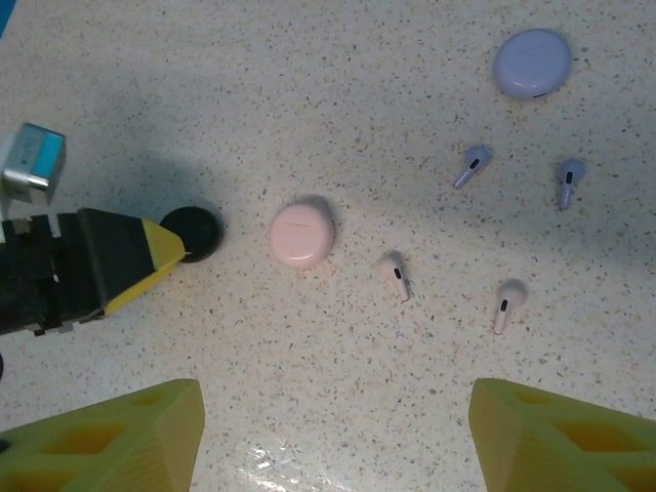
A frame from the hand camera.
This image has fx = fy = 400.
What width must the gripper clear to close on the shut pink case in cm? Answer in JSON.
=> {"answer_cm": 4.9}
